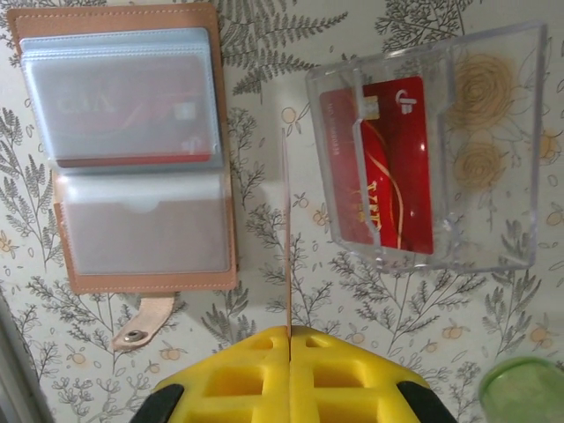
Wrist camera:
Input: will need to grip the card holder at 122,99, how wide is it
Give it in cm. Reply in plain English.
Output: Width-wise, the card holder at 122,99 comes in at 6.6 centimeters.
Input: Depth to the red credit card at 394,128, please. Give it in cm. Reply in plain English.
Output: The camera is separated from the red credit card at 394,128 by 15.8 centimeters.
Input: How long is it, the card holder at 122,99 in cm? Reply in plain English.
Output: Judging from the image, the card holder at 122,99 is about 9.6 centimeters long.
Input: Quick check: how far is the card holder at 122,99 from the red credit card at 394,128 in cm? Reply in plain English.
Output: The distance of the card holder at 122,99 from the red credit card at 394,128 is about 13.7 centimeters.
